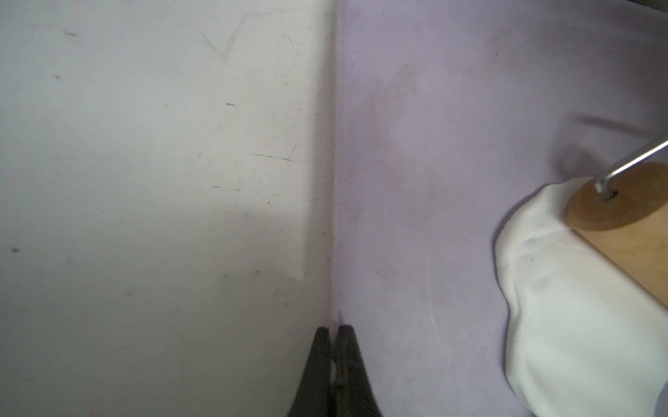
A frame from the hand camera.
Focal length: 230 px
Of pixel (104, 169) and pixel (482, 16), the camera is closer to pixel (104, 169).
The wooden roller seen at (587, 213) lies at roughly 111 mm from the camera.
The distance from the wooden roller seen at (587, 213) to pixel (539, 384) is 78 mm.
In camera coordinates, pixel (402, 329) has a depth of 103 mm.
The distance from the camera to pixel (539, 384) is 106 mm.
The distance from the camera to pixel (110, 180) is 88 mm.
